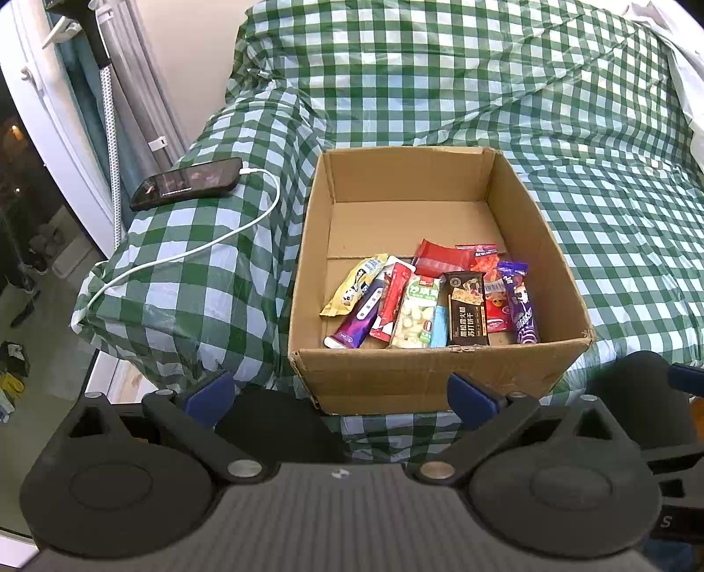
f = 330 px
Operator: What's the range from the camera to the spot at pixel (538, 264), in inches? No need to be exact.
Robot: ~13 inches
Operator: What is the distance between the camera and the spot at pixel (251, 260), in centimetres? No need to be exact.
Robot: ~37 centimetres
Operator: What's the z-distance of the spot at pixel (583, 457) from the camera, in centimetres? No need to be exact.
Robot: ~5 centimetres
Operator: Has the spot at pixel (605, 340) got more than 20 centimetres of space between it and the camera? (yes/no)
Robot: yes
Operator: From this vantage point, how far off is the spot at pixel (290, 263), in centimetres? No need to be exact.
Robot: ~50 centimetres
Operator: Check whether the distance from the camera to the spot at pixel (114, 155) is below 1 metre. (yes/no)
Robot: yes
